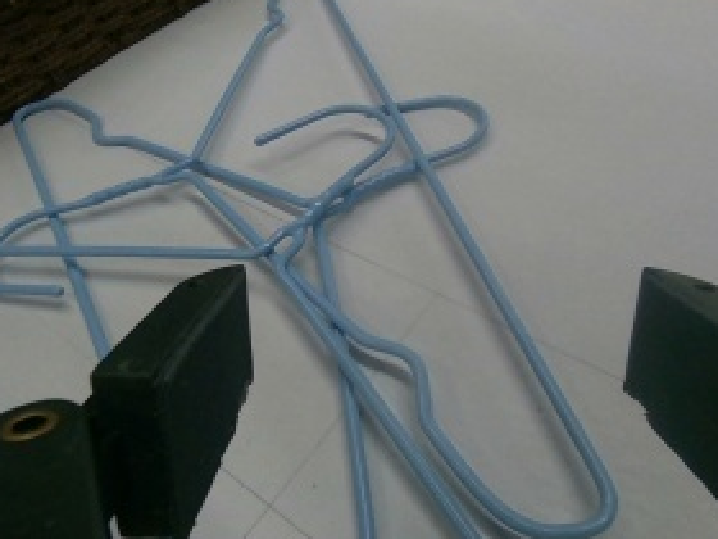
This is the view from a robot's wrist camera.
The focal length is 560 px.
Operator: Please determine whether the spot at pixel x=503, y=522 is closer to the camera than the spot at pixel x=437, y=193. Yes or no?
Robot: yes
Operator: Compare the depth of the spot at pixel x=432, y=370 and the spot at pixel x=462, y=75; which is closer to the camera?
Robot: the spot at pixel x=432, y=370
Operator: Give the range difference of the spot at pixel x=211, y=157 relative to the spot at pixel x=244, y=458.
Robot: 106 mm
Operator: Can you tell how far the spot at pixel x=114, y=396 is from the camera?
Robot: 68 mm
